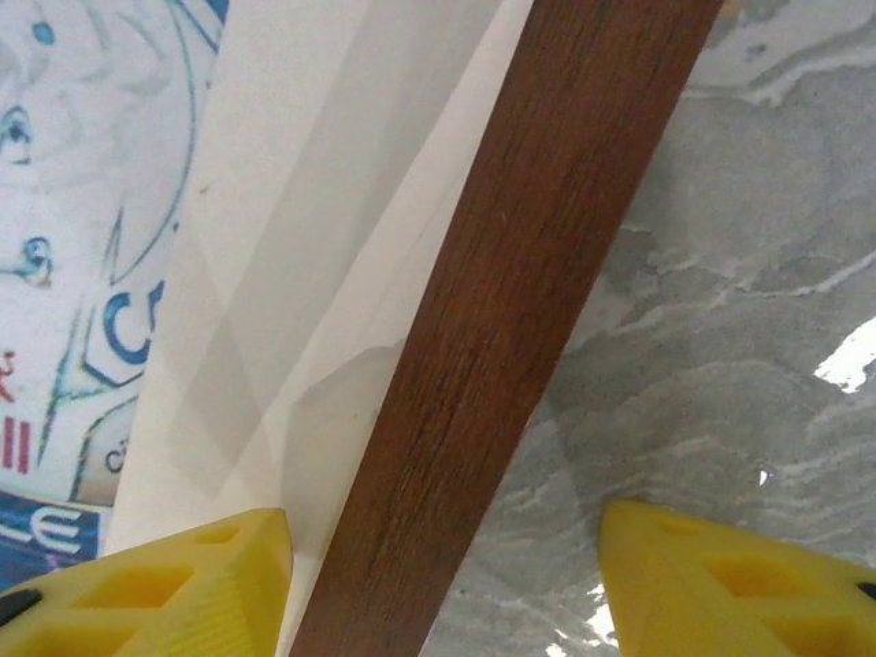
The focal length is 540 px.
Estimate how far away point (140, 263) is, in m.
0.105
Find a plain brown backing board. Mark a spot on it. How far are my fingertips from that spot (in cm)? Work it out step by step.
Where the fingertips would meet: pixel (445, 531), depth ≈ 9.3 cm
Plain brown backing board: pixel (600, 67), depth ≈ 7.3 cm
Forward = object depth − fingertip depth = 7.3 − 9.3 = -2.0 cm
Right of the fingertips ≈ 2.1 cm
Down from the fingertips ≈ -7.2 cm
Straight-line distance = √(forward² + right² + down²) = √((-2.0)² + 2.1² + (-7.2)²) = 7.8 cm
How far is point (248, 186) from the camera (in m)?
0.096
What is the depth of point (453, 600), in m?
0.103
